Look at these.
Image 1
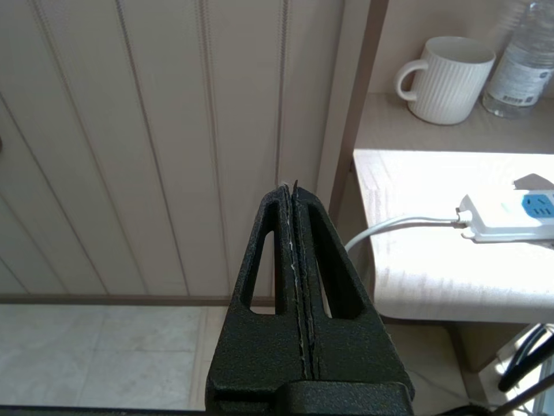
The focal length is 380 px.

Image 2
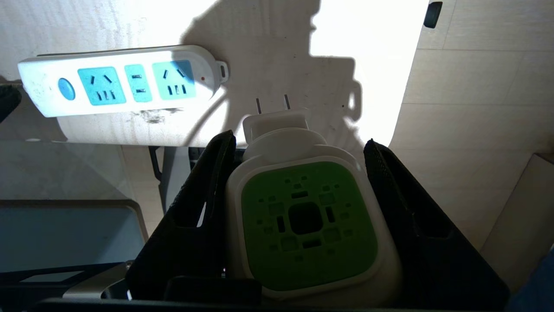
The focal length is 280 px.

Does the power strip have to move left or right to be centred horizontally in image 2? right
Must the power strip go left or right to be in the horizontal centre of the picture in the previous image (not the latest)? left
